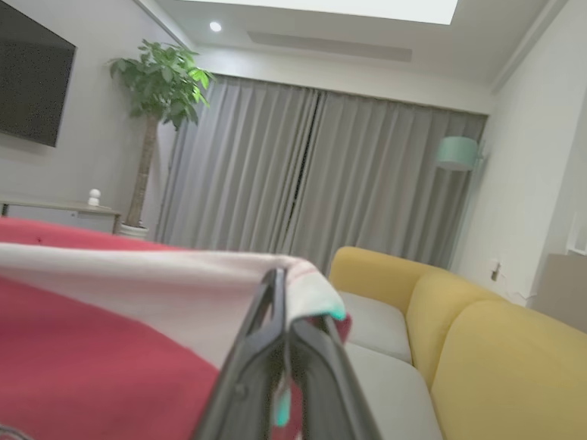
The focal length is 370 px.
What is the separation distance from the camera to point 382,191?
3529 mm

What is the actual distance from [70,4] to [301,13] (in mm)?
1665

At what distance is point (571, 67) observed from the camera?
171.6 cm

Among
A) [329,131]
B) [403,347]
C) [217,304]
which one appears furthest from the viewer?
[329,131]

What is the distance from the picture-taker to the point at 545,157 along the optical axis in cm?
174.0

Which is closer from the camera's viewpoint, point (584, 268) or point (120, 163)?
point (584, 268)

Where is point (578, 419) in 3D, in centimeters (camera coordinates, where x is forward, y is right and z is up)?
(50.1, 40.0, -27.9)

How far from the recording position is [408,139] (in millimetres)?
3522

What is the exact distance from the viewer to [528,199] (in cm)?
182.0

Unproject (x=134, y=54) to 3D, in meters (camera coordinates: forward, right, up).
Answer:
(3.221, -1.352, 1.400)

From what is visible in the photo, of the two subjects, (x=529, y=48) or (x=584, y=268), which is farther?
(x=529, y=48)

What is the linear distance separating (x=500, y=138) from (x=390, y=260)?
118.3 centimetres

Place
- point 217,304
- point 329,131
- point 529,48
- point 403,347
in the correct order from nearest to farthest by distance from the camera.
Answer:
point 217,304
point 403,347
point 529,48
point 329,131

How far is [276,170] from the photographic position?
3.770 metres

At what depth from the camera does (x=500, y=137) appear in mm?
2749

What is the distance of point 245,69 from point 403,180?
6.309ft

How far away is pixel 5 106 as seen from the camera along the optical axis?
7.147ft

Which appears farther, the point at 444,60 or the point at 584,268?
the point at 444,60

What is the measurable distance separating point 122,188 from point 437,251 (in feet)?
9.502

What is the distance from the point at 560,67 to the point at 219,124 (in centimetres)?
293.7

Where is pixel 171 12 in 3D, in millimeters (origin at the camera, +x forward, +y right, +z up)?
(3553, -1134, 1924)

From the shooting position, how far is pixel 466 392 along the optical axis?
96.0 centimetres

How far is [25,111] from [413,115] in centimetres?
304.8
